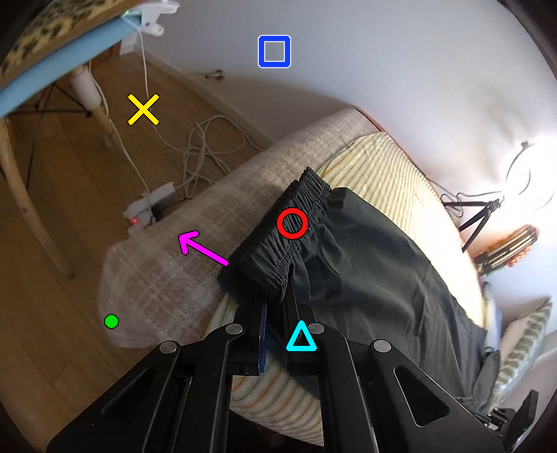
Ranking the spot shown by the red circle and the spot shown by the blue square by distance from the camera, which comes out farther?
the spot shown by the blue square
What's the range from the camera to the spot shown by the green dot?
Its depth is about 0.100 m.
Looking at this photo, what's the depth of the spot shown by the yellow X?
Close to 0.571 m.
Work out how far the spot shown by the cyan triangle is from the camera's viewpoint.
Somewhere near 0.077 m.
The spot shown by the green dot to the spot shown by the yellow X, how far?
Close to 0.779 m.
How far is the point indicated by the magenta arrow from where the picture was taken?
I'd estimate 0.134 m.
